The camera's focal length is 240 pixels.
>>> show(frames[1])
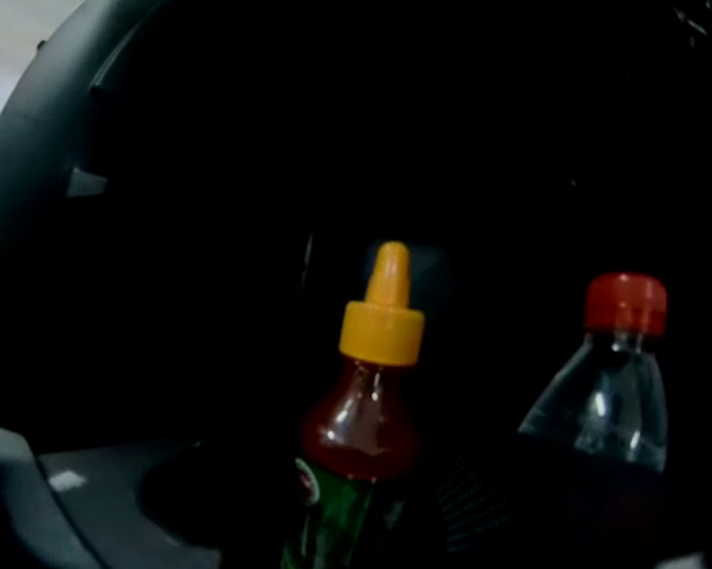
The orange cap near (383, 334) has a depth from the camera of 9.3 centimeters.
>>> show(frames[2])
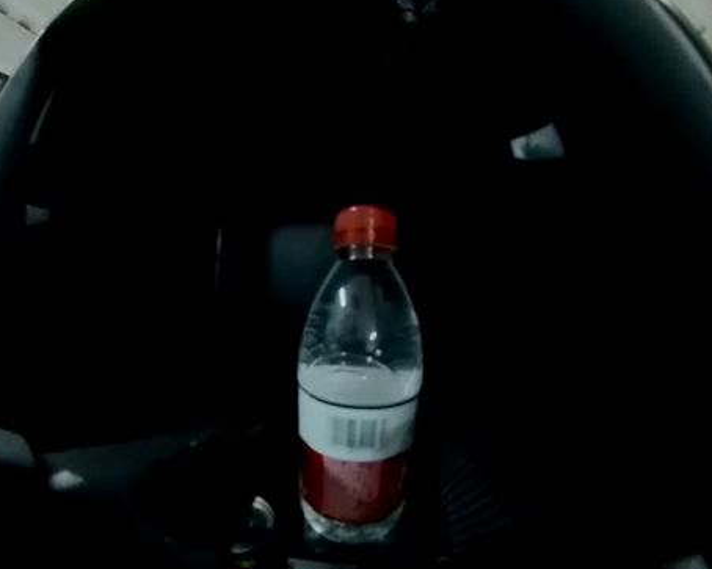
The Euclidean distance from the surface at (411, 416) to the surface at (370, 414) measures 2.0 centimeters.
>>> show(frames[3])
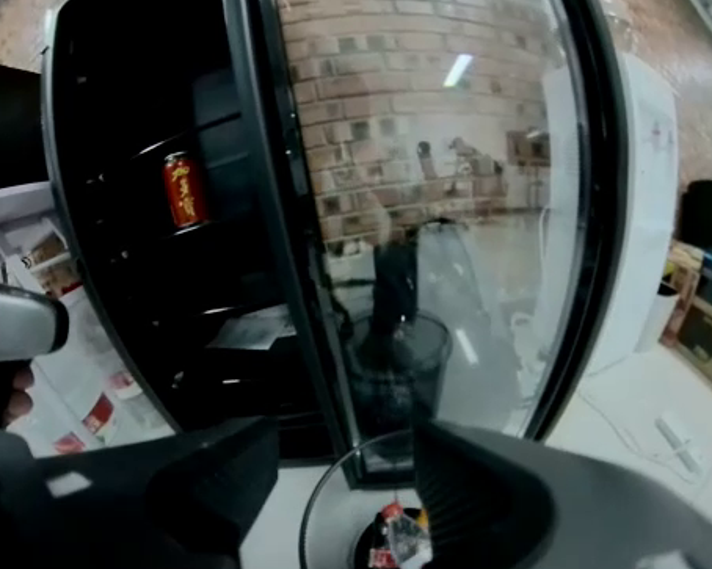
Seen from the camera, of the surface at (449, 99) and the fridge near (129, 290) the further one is the surface at (449, 99).
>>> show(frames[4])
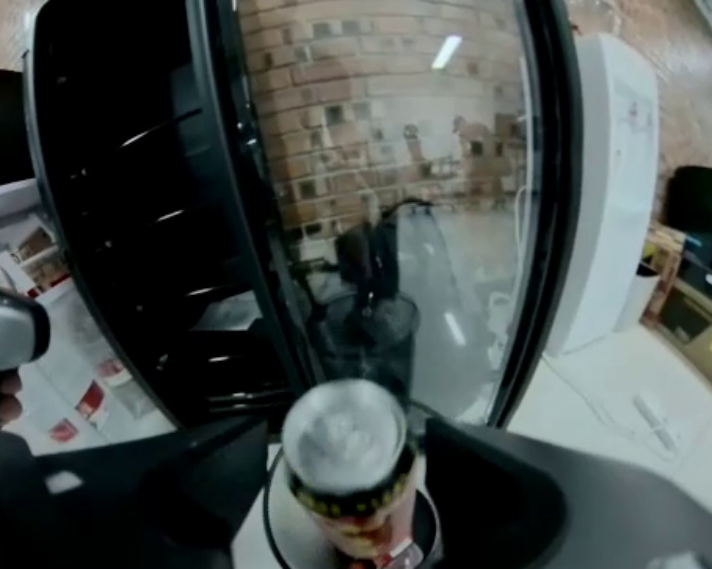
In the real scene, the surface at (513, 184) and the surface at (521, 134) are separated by 16.6 centimeters, point to point.
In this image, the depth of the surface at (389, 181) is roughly 65.6 centimeters.
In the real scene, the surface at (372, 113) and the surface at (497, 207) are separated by 49.2 centimeters, point to point.
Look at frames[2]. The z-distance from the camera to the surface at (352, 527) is 7.8 centimeters.
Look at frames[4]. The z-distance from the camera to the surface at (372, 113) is 57.3 centimeters.
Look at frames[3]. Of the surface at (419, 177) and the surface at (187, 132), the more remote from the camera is the surface at (419, 177).
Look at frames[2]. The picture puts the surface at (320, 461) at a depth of 8.4 centimeters.
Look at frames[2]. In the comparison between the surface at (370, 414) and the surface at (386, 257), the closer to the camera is the surface at (370, 414).
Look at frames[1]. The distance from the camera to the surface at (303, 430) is 8.5 centimeters.
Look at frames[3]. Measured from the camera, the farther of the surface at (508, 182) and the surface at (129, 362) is the surface at (508, 182).
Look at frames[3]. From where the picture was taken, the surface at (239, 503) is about 5.5 centimeters away.
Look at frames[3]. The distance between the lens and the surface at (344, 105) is 54.1 centimeters.
